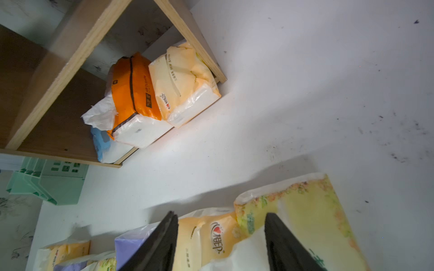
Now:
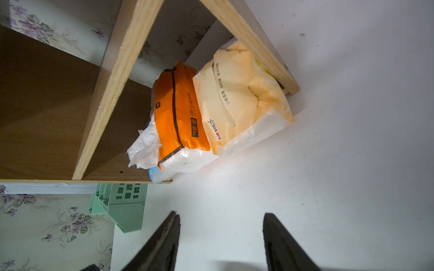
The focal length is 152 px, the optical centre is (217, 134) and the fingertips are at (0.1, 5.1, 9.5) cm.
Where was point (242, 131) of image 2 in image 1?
[185, 99]
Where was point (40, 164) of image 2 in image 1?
out of view
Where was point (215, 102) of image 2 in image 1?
[166, 80]
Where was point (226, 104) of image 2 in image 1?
[174, 80]
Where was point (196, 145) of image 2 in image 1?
[149, 114]
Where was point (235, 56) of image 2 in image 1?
[182, 51]
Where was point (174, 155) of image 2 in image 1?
[129, 120]
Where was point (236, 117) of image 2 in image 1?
[181, 90]
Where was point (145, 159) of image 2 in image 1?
[101, 121]
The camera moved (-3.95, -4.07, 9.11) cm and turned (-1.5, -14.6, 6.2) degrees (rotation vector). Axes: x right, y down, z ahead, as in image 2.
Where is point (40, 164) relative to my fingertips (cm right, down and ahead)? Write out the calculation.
In image 1: out of view, so can't triangulate
Depth ≈ 20.6 cm
Right of the camera ≈ -24.1 cm
Down from the camera ≈ 3.7 cm
Offset = (right, down, depth) - fingertips = (-24.1, 3.7, 20.6) - (0.1, 5.1, 9.5) = (-24.2, -1.4, 11.1) cm
Between the fingers? no
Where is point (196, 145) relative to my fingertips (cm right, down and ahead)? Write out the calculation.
In image 1: (149, 114)
Lens distortion: small, but non-square pixels can throw off triangulation
Depth ≈ 18.3 cm
Right of the camera = (x - centre x) × depth / focal length = (196 - 217) × 18.3 / 152 = -2.5 cm
Down from the camera = (y - centre y) × depth / focal length = (145 - 134) × 18.3 / 152 = 1.3 cm
Offset = (right, down, depth) - fingertips = (-2.5, 1.3, 18.3) - (0.1, 5.1, 9.5) = (-2.6, -3.8, 8.8) cm
Between the fingers? no
